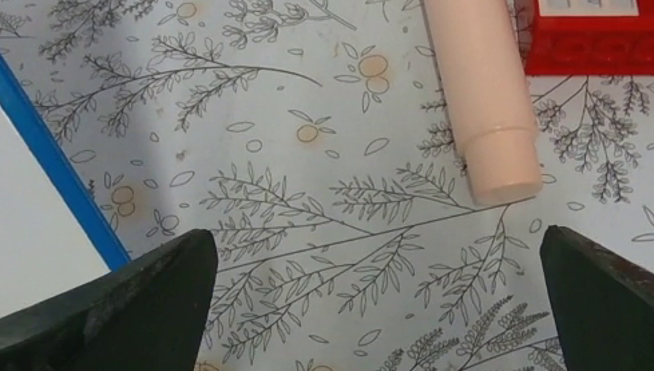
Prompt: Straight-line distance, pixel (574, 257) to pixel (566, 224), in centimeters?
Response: About 9.9 cm apart.

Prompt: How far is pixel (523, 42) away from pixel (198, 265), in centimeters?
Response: Somewhere around 16.6 cm.

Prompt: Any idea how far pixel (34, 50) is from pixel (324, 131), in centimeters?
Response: Just about 14.4 cm.

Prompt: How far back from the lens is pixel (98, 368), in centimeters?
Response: Maybe 9.4 cm.

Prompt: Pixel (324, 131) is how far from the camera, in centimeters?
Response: The depth is 24.2 cm.

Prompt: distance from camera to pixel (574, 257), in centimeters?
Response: I'd estimate 12.3 cm.

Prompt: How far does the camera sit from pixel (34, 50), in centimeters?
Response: Approximately 27.7 cm.

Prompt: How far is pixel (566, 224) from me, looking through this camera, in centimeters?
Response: Its depth is about 21.4 cm.

